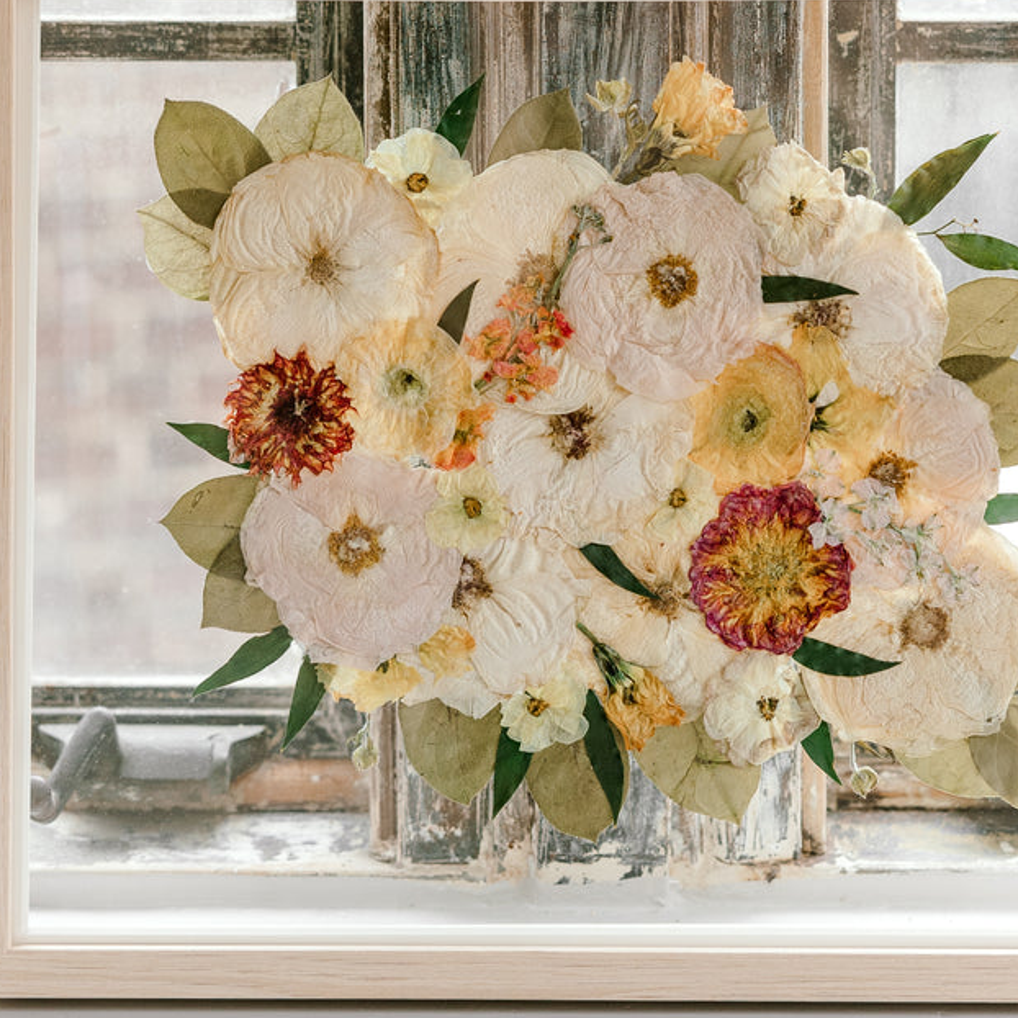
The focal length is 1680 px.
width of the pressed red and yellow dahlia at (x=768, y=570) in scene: 5.4cm.
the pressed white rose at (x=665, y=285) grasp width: 7.5cm.
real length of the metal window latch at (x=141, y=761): 8.6cm.
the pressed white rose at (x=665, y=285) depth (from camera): 56.7cm.
